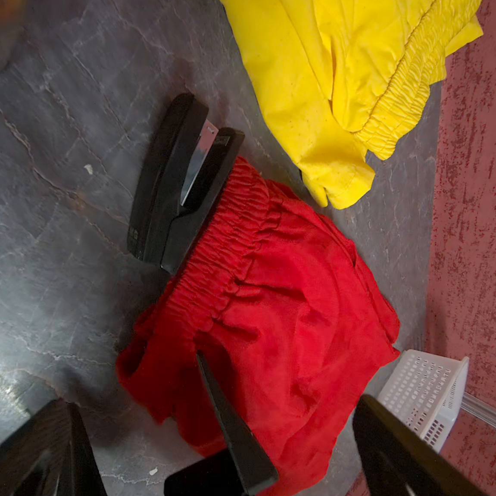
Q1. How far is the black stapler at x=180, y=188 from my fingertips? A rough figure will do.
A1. roughly 122 millimetres

